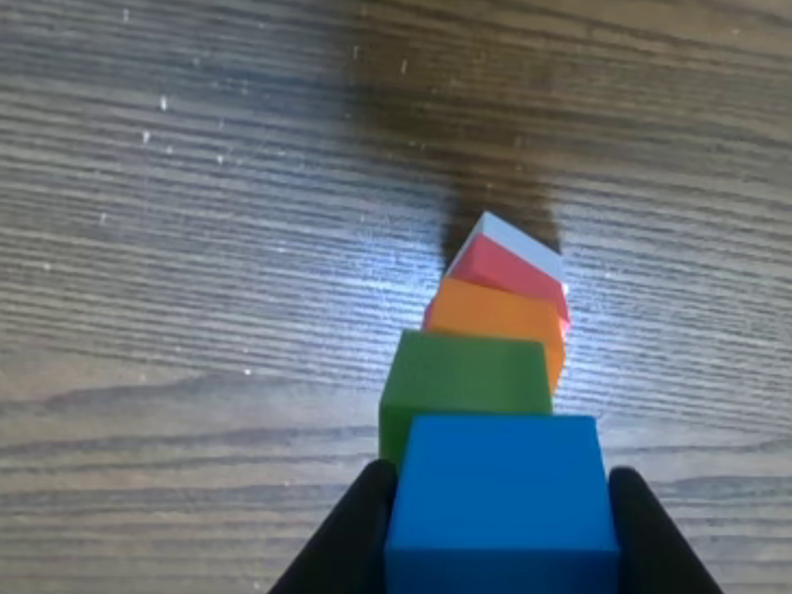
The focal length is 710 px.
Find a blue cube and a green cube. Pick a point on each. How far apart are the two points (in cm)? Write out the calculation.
Blue cube: pixel (503, 551), depth ≈ 7.5 cm
Green cube: pixel (460, 375), depth ≈ 10.8 cm
Difference across the image ≈ 1.6 cm
Depth difference = 10.8 - 7.5 = 3.3 cm
Total distance = sqrt(difference across the image^2 + depth difference^2) = sqrt(1.6^2 + 3.3^2) = 3.7 cm
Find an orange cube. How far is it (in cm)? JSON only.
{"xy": [484, 312], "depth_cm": 14.1}
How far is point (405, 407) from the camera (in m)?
0.10
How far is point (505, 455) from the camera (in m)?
0.09
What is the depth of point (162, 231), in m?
0.20
